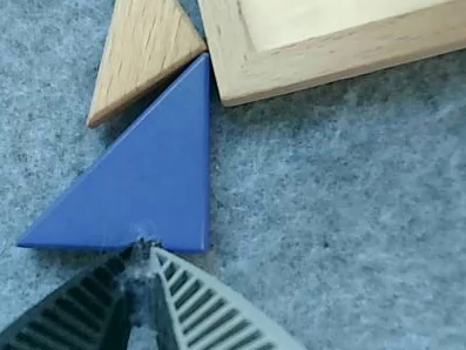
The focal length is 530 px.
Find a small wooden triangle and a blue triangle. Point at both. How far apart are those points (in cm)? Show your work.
Small wooden triangle: pixel (144, 29), depth ≈ 12.5 cm
Blue triangle: pixel (140, 182), depth ≈ 12.2 cm
Offset across the image ≈ 3.6 cm
Depth offset = 12.5 - 12.2 = 0.3 cm
Straight-line distance = √(offset across the image² + depth offset²) = √(3.6² + 0.3²) = 3.6 cm
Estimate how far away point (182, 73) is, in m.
0.124
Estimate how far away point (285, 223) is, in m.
0.126
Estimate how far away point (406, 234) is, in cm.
12.2
